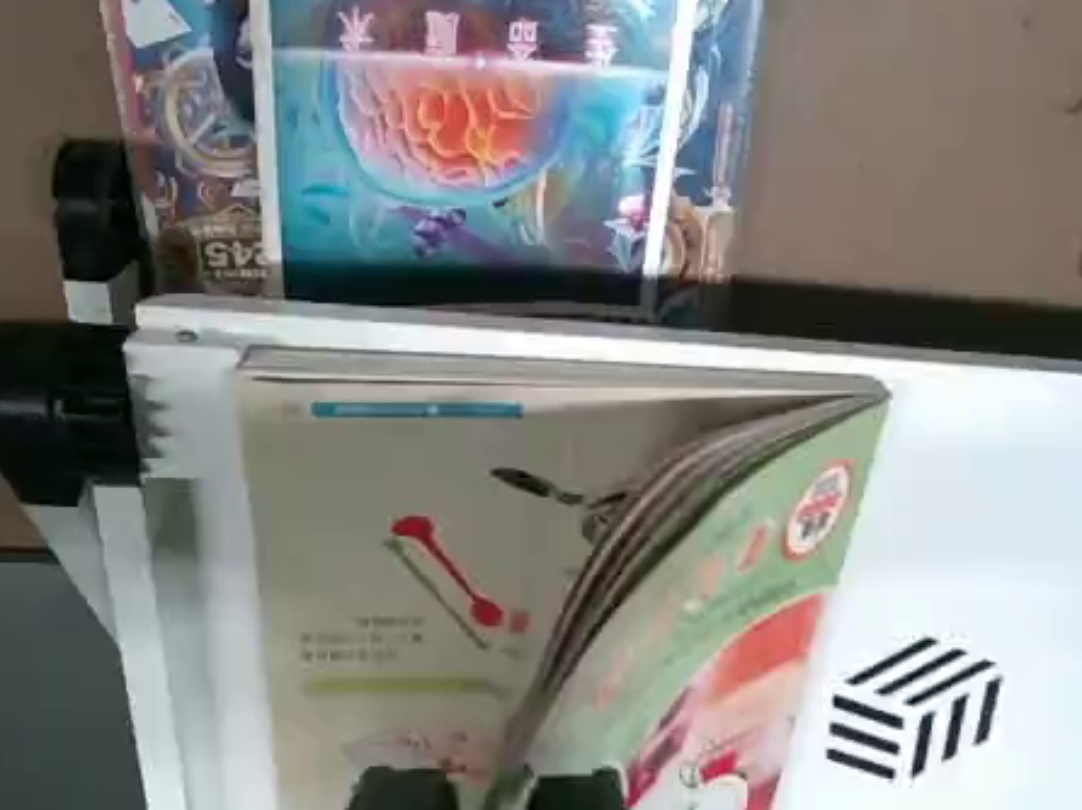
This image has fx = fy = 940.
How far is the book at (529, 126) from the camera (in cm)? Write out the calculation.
True size ≈ 16.4 cm
Edge pixels: (260, 126), (745, 126)
Size in the image = 745 − 260 = 485 px
Distance from the camera = focal length × true size / size in the image = 940 × 16.4 / 485 = 31.8 cm
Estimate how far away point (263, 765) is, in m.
0.301
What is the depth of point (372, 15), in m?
0.277
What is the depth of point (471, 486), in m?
0.252
